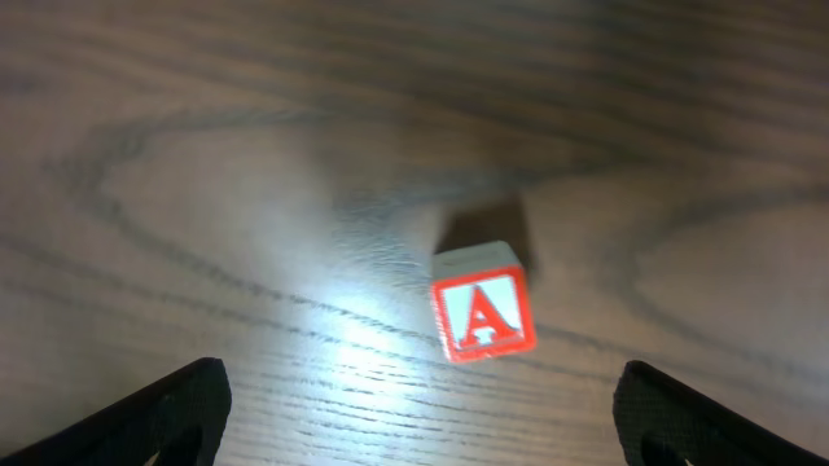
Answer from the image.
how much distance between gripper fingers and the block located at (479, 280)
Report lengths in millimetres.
46mm.
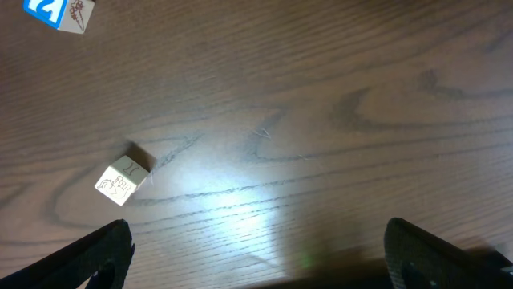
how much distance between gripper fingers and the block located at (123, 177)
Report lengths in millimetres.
183mm.
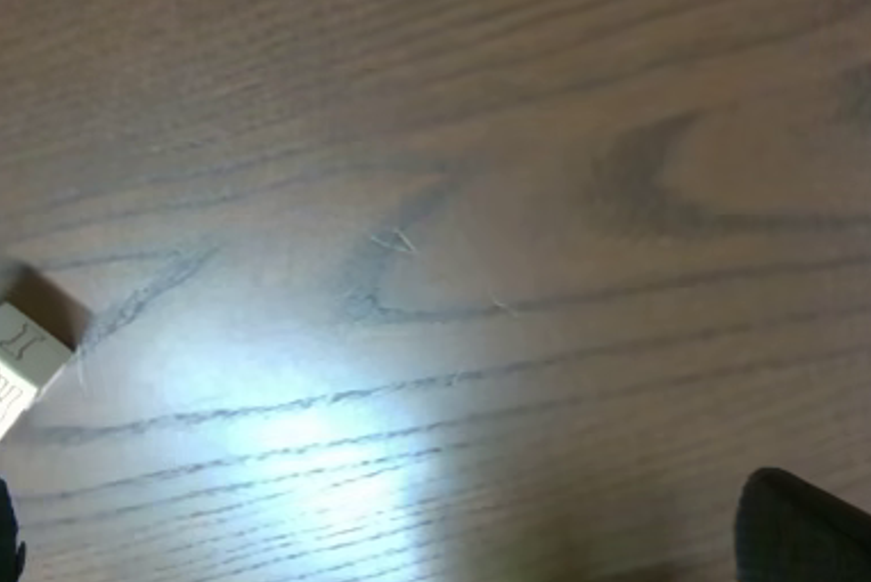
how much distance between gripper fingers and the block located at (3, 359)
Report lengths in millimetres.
184mm.
